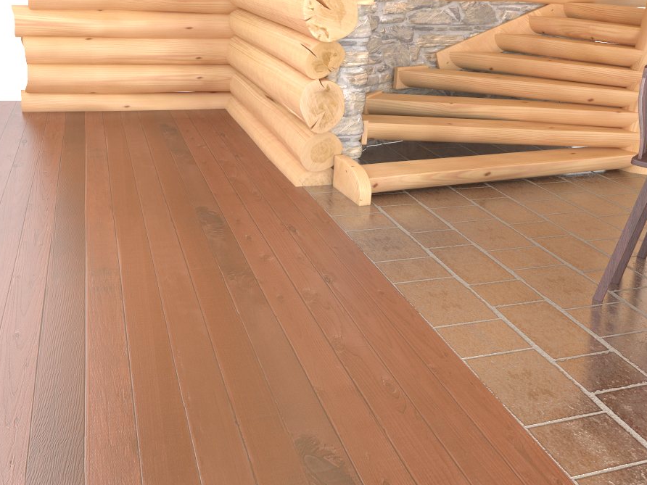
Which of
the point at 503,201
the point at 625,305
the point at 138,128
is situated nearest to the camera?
the point at 625,305

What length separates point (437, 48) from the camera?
673 centimetres

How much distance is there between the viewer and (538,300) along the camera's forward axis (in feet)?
12.2

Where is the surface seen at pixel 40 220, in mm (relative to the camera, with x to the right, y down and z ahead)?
(-1964, -151, 4442)

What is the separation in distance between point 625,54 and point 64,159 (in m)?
5.26

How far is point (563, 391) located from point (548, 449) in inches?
17.1

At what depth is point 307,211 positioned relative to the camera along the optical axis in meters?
4.87

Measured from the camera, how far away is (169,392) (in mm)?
2769

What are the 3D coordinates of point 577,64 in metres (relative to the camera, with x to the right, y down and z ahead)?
(2.44, -1.71, 6.23)

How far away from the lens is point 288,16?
5.19 metres

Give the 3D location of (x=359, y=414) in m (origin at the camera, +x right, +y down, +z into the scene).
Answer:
(0.15, 0.73, 2.70)

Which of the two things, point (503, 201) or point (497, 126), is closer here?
point (503, 201)

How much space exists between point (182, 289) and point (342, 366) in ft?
3.69

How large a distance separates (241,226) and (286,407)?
2029 millimetres

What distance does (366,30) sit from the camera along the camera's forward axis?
16.6 ft

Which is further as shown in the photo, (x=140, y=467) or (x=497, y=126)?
(x=497, y=126)

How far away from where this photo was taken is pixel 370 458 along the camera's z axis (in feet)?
8.08

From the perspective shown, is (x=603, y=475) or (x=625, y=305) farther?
(x=625, y=305)

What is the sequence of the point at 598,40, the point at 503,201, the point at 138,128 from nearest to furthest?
the point at 503,201, the point at 598,40, the point at 138,128

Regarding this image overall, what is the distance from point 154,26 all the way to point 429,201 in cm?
411

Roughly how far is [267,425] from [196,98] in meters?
6.01

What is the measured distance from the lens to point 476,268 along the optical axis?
4.09 m

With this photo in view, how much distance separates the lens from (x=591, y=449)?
2.57 m
